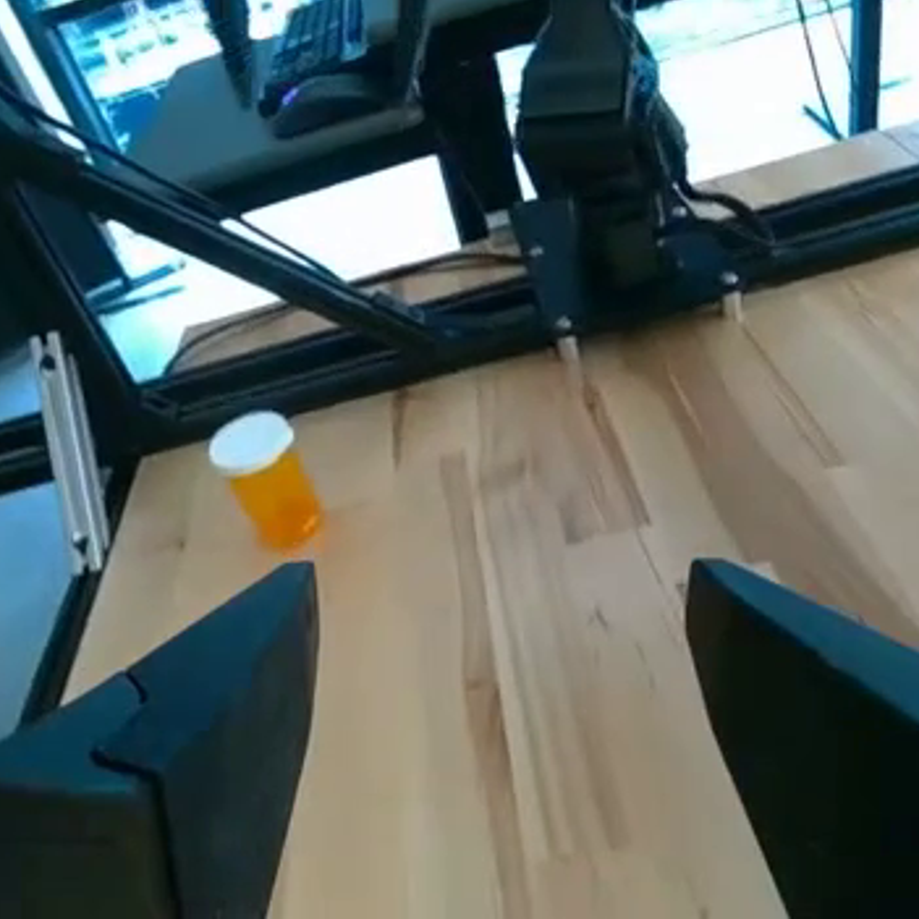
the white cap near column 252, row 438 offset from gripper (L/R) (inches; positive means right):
-4.3
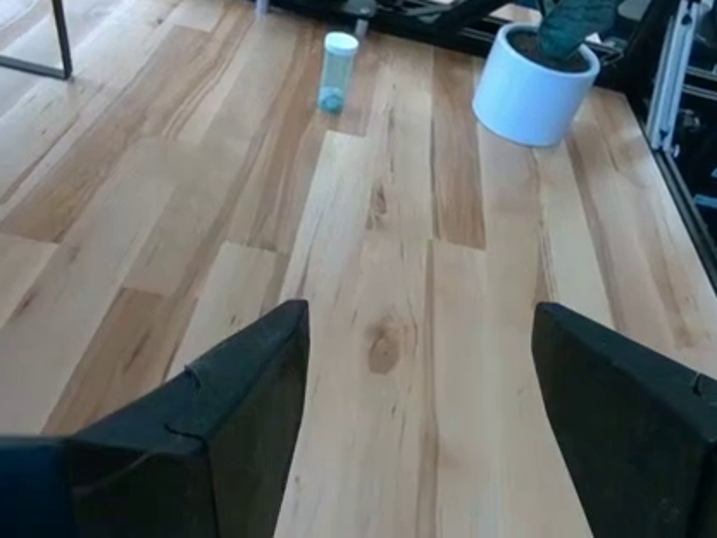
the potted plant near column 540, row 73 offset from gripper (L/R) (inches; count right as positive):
4.8
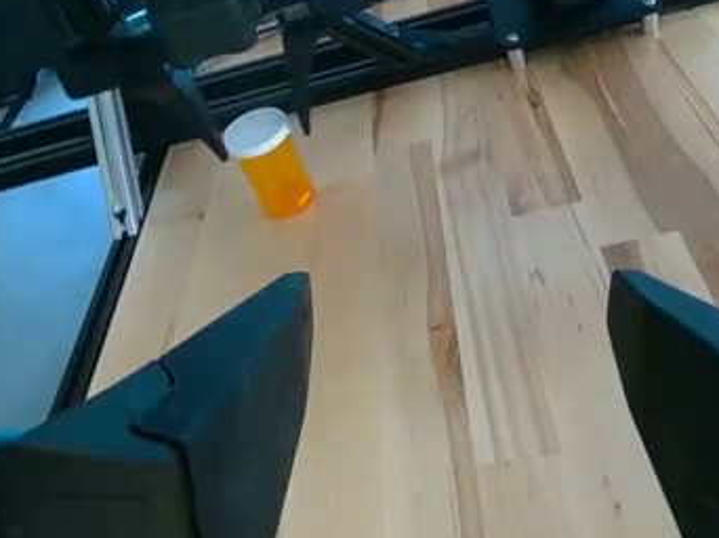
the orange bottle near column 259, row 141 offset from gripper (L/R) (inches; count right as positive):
-4.1
